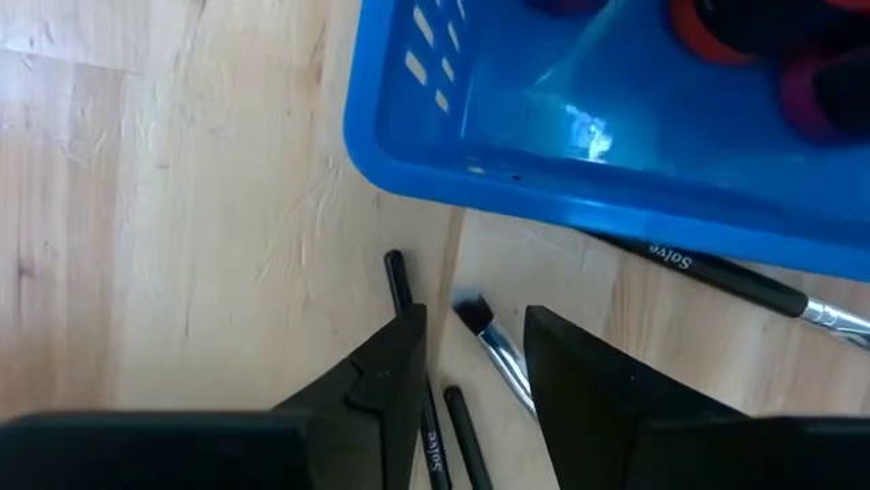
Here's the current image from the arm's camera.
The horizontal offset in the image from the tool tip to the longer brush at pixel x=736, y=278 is 6.9 cm to the right.
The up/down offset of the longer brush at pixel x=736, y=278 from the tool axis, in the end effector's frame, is 0.8 cm up.
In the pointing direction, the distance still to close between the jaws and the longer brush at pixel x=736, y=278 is 1.0 cm.
